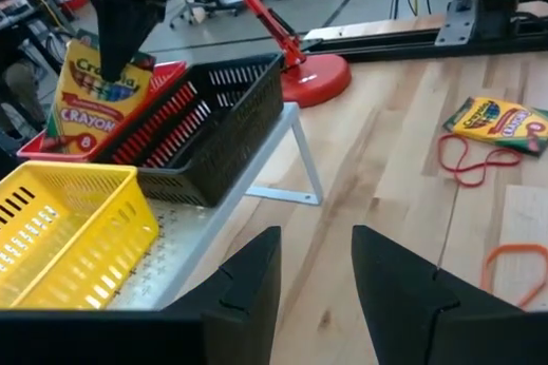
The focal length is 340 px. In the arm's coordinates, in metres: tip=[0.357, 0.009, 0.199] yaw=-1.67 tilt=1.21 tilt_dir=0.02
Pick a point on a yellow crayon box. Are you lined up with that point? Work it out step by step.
Yellow crayon box: pixel (517, 127)
Spot straight below the gripper: below the picture
Offset right in the picture ~ 0.206 m
Offset up in the picture ~ 0.268 m
Picture right, in the arm's axes = (cos(yaw), sin(yaw)) = (cos(-1.67), sin(-1.67)) = (-0.099, -0.995)
Picture up, in the arm's axes = (-sin(yaw), cos(yaw)) = (0.995, -0.099)
Move = offset right * picture right + offset up * picture up = 0.206 * (-0.099, -0.995) + 0.268 * (0.995, -0.099) = (0.246, -0.232) m
Target = tip + move = (0.357, 0.009) + (0.246, -0.232) = (0.603, -0.223) m
Distance to move = sqrt(0.246**2 + (-0.232)**2) = 0.338 m
Lined up (within 0.02 m)? 0.338 >= 0.02, so no
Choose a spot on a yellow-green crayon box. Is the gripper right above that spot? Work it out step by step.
Yellow-green crayon box: pixel (95, 102)
Spot straight below the gripper: below the picture
Offset right in the picture ~ -0.198 m
Offset up in the picture ~ 0.207 m
Picture right, in the arm's axes = (cos(yaw), sin(yaw)) = (cos(-1.67), sin(-1.67)) = (-0.099, -0.995)
Picture up, in the arm's axes = (-sin(yaw), cos(yaw)) = (0.995, -0.099)
Move = offset right * picture right + offset up * picture up = -0.198 * (-0.099, -0.995) + 0.207 * (0.995, -0.099) = (0.226, 0.177) m
Target = tip + move = (0.357, 0.009) + (0.226, 0.177) = (0.583, 0.186) m
Distance to move = sqrt(0.226**2 + 0.177**2) = 0.287 m
Lined up (within 0.02 m)? 0.287 >= 0.02, so no
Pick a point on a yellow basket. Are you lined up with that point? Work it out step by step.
Yellow basket: pixel (50, 238)
Spot straight below the gripper: below the picture
Offset right in the picture ~ -0.255 m
Offset up in the picture ~ 0.117 m
Picture right, in the arm's axes = (cos(yaw), sin(yaw)) = (cos(-1.67), sin(-1.67)) = (-0.099, -0.995)
Picture up, in the arm's axes = (-sin(yaw), cos(yaw)) = (0.995, -0.099)
Move = offset right * picture right + offset up * picture up = -0.255 * (-0.099, -0.995) + 0.117 * (0.995, -0.099) = (0.142, 0.242) m
Target = tip + move = (0.357, 0.009) + (0.142, 0.242) = (0.499, 0.251) m
Distance to move = sqrt(0.142**2 + 0.242**2) = 0.281 m
Lined up (within 0.02 m)? 0.281 >= 0.02, so no
